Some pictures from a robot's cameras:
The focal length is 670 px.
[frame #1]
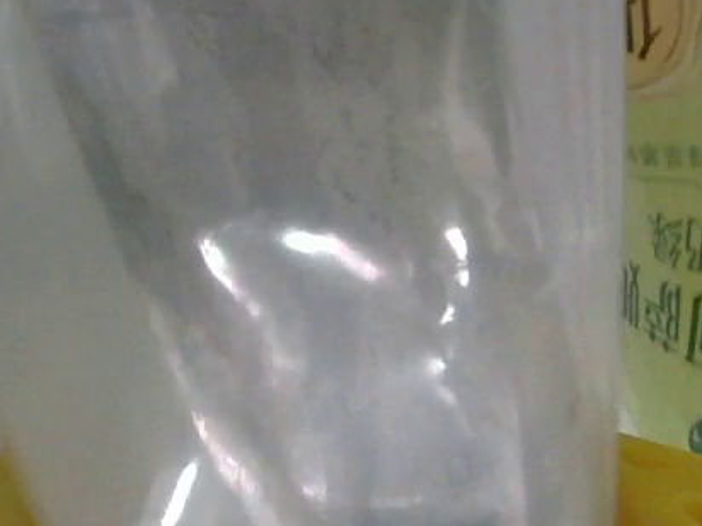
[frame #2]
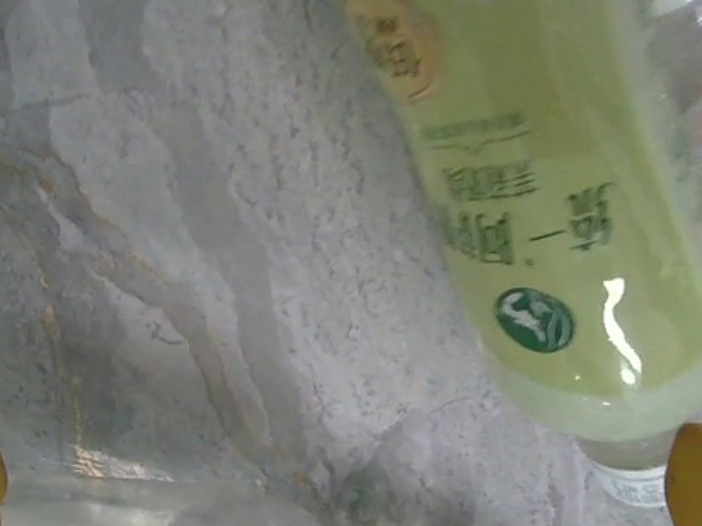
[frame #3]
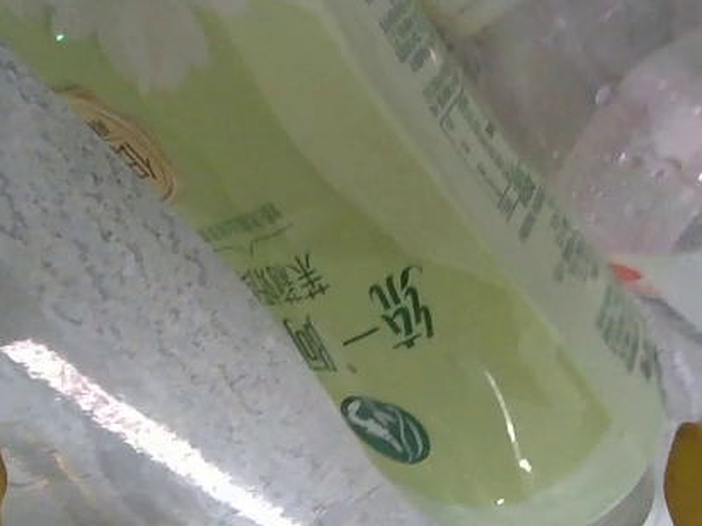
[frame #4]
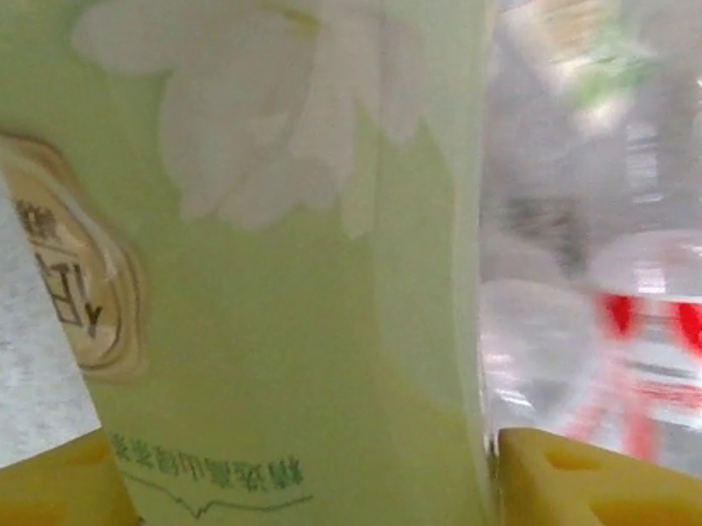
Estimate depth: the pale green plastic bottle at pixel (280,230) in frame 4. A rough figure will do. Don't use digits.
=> Six centimetres
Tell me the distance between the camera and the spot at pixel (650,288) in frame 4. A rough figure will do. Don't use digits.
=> Twenty-three centimetres
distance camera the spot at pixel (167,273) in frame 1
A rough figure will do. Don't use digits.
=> Eleven centimetres
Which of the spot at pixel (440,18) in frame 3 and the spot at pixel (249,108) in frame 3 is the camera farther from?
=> The spot at pixel (440,18) in frame 3
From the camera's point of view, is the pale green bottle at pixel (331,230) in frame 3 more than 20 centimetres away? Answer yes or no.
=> No
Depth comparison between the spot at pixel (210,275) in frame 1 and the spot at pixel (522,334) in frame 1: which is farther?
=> The spot at pixel (522,334) in frame 1
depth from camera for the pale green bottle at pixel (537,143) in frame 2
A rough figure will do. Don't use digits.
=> Thirteen centimetres
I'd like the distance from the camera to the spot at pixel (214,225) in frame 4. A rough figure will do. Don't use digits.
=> Six centimetres
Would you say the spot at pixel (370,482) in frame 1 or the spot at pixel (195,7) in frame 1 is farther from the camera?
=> The spot at pixel (370,482) in frame 1
